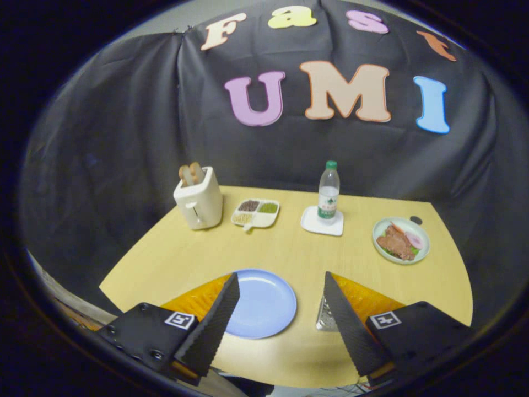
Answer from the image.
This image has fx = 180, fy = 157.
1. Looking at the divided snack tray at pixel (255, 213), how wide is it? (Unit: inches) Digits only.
6.4
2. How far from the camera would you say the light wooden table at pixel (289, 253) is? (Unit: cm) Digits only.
48.8
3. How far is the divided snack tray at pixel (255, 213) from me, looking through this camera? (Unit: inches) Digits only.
24.9
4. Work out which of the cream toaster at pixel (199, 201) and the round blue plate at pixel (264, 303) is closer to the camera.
round blue plate
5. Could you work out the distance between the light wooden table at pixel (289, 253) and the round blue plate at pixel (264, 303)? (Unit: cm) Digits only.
18.0
